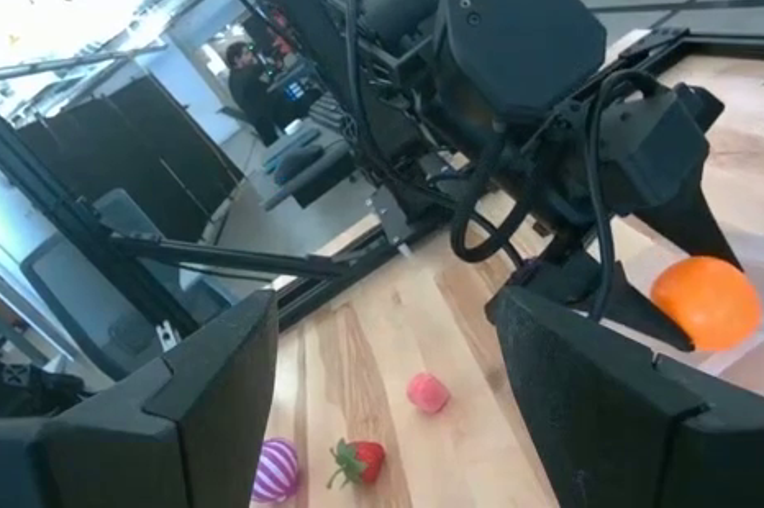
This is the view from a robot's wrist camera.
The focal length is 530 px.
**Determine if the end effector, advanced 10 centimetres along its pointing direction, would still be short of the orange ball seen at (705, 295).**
yes

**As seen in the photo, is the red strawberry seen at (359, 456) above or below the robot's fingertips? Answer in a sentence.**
In the photo, the red strawberry seen at (359, 456) is below the robot's fingertips.

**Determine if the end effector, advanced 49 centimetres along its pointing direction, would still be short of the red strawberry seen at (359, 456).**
no

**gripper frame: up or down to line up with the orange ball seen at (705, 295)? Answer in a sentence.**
For pointing at the orange ball seen at (705, 295), the required vertical shift in the tool frame is down.

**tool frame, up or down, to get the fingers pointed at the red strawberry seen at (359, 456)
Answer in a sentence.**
For pointing at the red strawberry seen at (359, 456), the required vertical shift in the tool frame is down.

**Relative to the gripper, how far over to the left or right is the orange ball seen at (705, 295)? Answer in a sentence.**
For the fingers to line up with the orange ball seen at (705, 295), the hand should shift 19.2 centimetres right.

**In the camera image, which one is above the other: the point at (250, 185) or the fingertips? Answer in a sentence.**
In the camera image, the point at (250, 185) is above the fingertips.

